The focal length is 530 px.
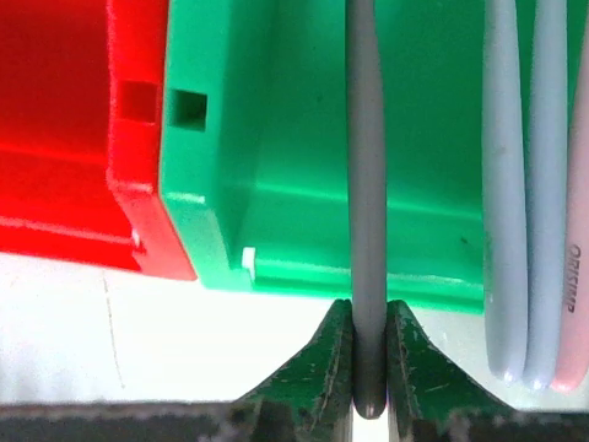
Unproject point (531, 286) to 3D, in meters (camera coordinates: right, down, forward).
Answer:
(0.062, 0.017, 0.131)

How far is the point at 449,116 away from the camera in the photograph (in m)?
0.167

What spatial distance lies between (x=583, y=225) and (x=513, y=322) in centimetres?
3.1

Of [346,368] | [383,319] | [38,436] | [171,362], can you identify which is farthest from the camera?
[171,362]

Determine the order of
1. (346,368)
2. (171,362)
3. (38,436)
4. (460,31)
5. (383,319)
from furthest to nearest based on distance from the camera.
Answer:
1. (171,362)
2. (460,31)
3. (383,319)
4. (346,368)
5. (38,436)

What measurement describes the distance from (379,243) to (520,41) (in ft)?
0.231

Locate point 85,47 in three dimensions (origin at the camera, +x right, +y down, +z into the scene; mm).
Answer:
(-62, -52, 173)

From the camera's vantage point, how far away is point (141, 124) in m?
0.102

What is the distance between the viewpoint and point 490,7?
0.437 ft

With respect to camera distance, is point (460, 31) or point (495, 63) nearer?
point (495, 63)

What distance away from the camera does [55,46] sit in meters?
0.174

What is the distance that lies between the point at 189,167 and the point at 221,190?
0.011 meters

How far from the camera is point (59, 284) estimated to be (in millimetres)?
204

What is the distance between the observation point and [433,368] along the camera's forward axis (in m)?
0.088

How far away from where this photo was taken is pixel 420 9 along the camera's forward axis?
0.160m

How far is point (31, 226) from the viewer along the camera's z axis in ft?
0.478

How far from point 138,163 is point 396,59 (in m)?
0.094

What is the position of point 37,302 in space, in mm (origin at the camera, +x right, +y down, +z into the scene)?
(-93, 30, 207)

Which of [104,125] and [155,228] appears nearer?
[155,228]

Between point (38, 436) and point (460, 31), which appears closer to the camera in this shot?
point (38, 436)

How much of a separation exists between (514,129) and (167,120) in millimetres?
84

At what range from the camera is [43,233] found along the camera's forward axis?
151 mm

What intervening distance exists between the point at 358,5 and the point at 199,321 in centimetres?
13.0
